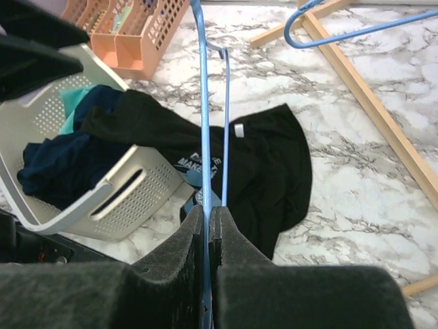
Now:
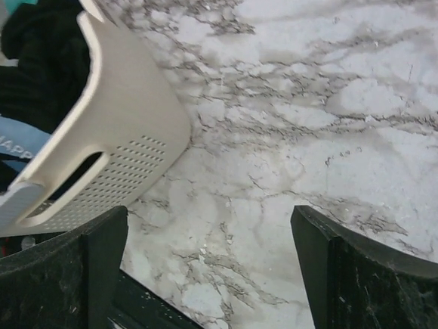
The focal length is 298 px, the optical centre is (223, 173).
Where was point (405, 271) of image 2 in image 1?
on the gripper
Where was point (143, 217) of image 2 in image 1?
[155, 229]
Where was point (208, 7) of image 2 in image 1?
[192, 97]
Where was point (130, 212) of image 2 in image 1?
[145, 227]
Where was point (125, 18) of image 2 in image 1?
hidden
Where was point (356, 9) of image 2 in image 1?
[278, 96]
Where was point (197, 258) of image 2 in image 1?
hidden
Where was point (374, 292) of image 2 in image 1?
on the gripper
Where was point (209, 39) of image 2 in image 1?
[194, 115]
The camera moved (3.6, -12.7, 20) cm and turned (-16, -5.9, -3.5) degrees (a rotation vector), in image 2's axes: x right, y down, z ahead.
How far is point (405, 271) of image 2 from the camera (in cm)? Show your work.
Same point in image 1: it moves with the camera, so can't triangulate
Depth ≈ 6.6 cm
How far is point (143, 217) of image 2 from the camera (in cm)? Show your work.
Same point in image 1: (155, 229)
Lens distortion: small
Corrected for the turn = (155, 229) rotated by (16, 5.9, 3.5) degrees = (187, 142)
Shift in y = 142 − 217 = -75 px
Pixels from centre = 142 − 173 = -31 px
Depth = (focal length × move down − pixels from centre × move ahead) / shift = (298 × (-12.7) − (-31) × 20) / (-75) = (-3784.6 − (-620)) / (-75) = -3164.6 / (-75) = 42.2 cm
